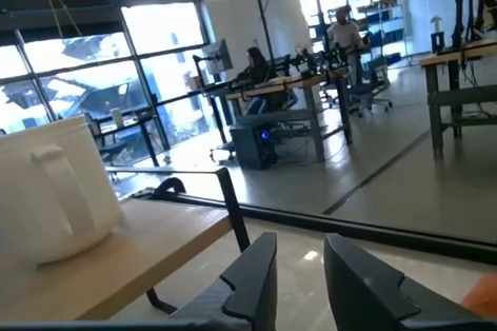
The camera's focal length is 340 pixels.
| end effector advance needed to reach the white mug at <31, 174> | 100 millimeters |
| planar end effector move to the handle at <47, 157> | 141 millimeters left, 5 millimeters up |
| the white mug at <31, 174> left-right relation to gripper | Left |
